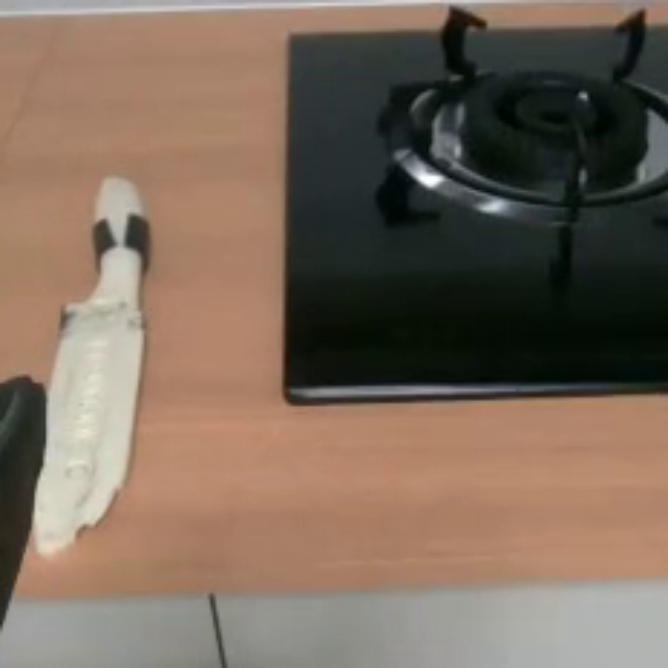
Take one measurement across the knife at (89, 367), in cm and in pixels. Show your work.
Actual size ≈ 3.7 cm
Opposite edges: (56, 363), (141, 375)
Apparent size = √((141 − 56)² + (375 − 363)²) = 86 px
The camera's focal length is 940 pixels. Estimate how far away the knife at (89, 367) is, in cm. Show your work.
Depth = focal length × actual size / apparent size = 940 × 3.7 / 86 = 40.4 cm
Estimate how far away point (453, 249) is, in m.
0.489
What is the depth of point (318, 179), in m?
0.530
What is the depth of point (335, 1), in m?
0.780
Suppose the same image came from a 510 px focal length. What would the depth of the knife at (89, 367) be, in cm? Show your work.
Depth = focal length × actual size / apparent size = 510 × 3.7 / 86 = 21.9 cm
